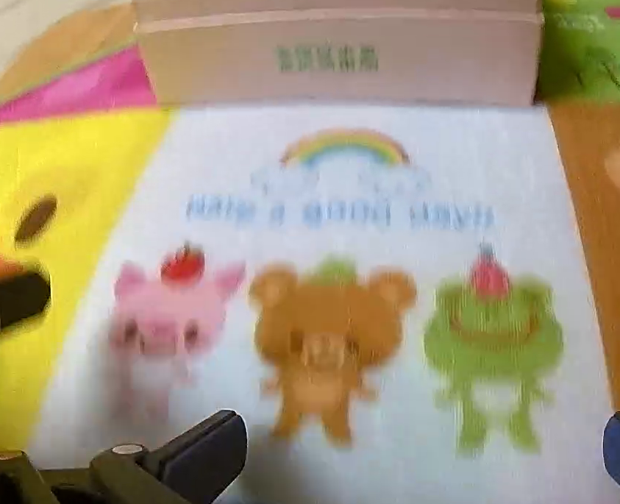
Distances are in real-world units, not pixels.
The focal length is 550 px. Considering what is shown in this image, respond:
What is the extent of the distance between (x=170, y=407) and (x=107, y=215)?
0.106 metres

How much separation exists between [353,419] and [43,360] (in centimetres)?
12.2

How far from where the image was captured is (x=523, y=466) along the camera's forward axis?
136mm

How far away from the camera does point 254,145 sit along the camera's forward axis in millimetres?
252

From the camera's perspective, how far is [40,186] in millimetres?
264

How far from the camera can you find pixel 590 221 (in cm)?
19.0

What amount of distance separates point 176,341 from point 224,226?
5.4cm

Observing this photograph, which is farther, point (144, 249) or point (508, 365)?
point (144, 249)

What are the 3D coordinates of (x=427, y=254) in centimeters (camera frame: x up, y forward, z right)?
(-0.1, 19.2, 4.2)

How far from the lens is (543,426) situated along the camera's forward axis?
0.466 feet

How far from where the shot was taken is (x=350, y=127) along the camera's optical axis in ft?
0.819

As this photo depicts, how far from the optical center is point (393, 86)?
0.254 meters

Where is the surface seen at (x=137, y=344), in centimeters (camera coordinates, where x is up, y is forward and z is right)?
(-3.1, 18.7, -6.2)

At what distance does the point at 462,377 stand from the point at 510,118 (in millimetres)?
140

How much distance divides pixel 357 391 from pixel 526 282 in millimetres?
70

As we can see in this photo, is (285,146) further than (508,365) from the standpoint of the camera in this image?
Yes

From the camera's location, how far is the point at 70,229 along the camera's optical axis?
0.235 meters

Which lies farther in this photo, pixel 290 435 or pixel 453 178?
pixel 453 178

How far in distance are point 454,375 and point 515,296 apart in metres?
0.037

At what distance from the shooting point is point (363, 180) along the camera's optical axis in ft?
0.734

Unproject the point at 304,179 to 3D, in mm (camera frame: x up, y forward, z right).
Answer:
(31, 230, -3)
